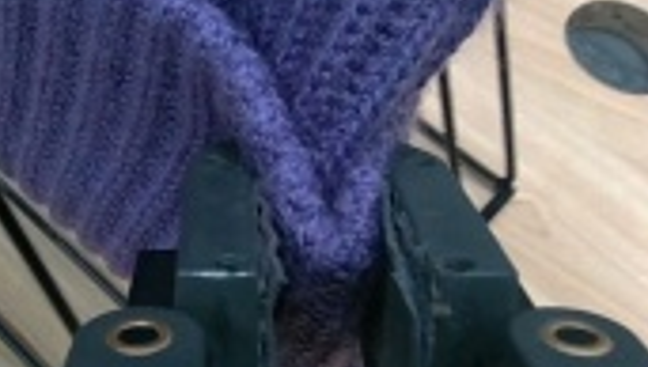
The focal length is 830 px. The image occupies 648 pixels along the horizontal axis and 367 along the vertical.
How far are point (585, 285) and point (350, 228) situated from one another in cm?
22.0

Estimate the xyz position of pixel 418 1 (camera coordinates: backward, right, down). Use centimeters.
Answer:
(-7.6, 0.9, -1.7)

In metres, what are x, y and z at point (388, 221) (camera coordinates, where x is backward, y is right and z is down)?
(-0.084, 0.006, 0.004)

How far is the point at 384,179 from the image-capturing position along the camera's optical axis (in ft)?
0.286

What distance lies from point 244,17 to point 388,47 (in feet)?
0.064

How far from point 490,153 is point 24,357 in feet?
0.570

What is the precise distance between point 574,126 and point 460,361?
26.2 centimetres

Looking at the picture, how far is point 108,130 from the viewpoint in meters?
0.103

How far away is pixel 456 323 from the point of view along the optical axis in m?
0.072

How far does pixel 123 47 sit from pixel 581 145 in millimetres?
253

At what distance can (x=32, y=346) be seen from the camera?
241mm

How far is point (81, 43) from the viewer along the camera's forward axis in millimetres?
93

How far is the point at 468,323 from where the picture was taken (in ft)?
0.237

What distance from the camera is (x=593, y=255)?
0.291 metres

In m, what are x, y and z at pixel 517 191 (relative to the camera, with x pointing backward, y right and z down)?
(-0.299, 0.067, 0.002)

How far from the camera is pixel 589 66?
1.117ft

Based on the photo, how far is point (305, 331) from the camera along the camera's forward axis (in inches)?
3.47
